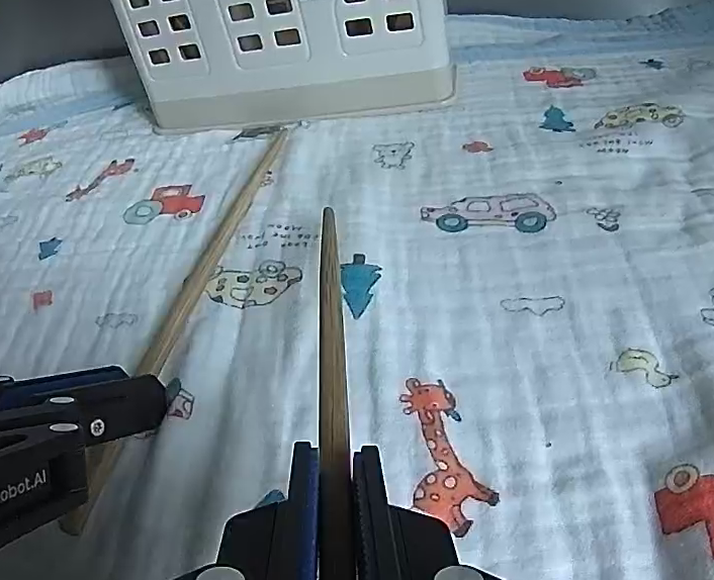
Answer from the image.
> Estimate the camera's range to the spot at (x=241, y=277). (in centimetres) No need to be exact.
Around 25 centimetres
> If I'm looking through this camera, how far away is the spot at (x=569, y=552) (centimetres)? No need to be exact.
Around 14 centimetres
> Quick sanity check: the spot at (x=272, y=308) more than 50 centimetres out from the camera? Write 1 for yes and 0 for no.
0
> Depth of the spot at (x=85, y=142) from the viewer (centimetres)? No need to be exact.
Around 39 centimetres
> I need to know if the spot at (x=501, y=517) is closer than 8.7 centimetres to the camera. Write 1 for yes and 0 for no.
0
